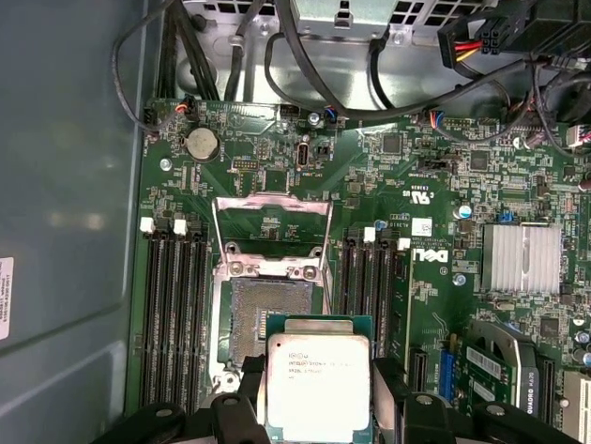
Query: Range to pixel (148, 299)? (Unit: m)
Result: 0.236
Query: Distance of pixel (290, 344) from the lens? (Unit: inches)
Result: 5.9
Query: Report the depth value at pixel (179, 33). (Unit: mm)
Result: 254
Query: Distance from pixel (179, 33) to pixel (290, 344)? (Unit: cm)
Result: 22.1
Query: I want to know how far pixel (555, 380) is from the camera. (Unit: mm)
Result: 238
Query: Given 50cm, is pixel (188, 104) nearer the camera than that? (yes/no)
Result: Yes.
